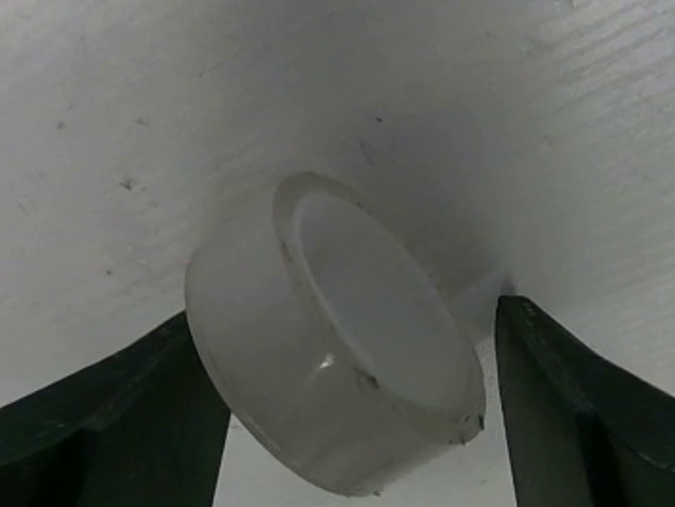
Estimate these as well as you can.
Input: Point (521, 452): less than 10in from camera?
Output: yes
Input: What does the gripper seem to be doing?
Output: Picking up or placing a whitish round object
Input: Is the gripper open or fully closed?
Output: It is open, with its two dark jaws apart.
Input: Guess how far the spot at (334, 328) is from the lens. [inches]
Output: 4in
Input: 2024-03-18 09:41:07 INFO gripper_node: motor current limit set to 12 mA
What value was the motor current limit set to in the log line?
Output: 12 mA
Input: What is the Euclidean distance between point (569, 342) and point (107, 294)? [inches]
Output: 4in
Input: Point (515, 294) or point (517, 319): which one is nearer the camera?
Output: point (517, 319)
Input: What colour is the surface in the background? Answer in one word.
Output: White
